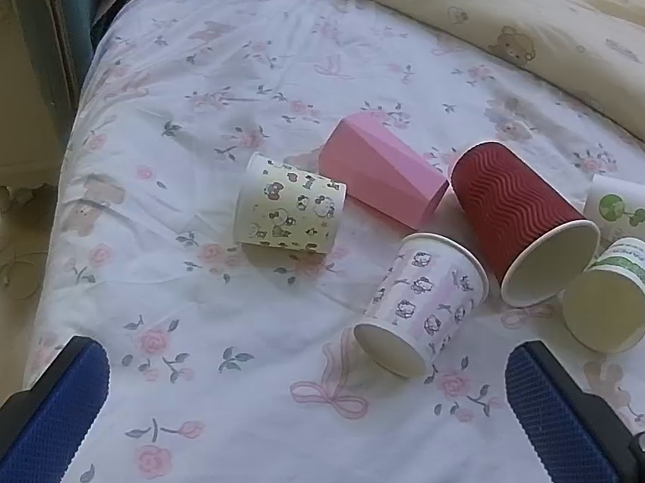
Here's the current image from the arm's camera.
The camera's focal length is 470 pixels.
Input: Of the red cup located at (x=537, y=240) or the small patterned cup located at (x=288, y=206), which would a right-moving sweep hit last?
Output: The red cup
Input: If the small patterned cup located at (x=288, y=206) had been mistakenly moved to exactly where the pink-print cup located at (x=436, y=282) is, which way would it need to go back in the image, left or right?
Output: Left
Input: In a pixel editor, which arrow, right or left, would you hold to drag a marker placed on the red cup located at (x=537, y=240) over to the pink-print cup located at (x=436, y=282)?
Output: Left
